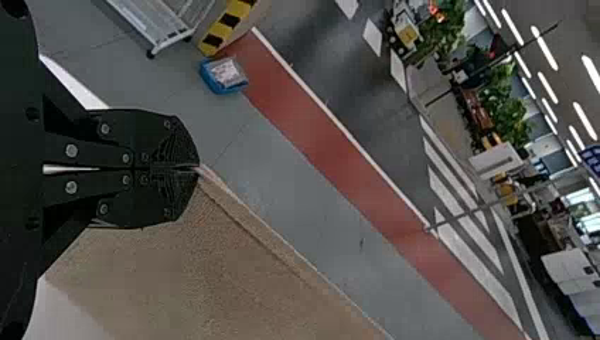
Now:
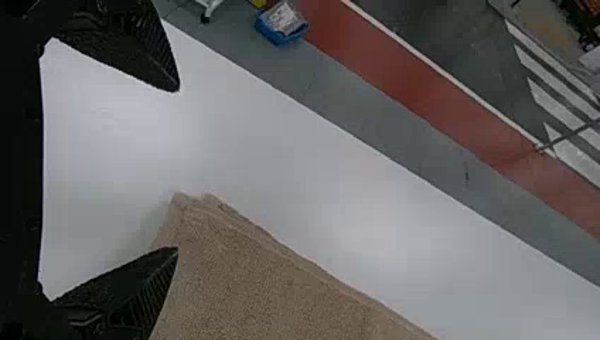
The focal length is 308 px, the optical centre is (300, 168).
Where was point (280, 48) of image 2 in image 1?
[218, 97]
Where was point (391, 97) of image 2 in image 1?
[310, 161]
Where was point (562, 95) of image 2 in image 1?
[452, 186]
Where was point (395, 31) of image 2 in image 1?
[327, 104]
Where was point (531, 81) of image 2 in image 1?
[430, 170]
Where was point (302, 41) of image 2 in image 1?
[240, 95]
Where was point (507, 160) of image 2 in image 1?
[398, 235]
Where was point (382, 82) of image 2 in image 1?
[305, 147]
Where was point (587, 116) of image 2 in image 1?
[467, 206]
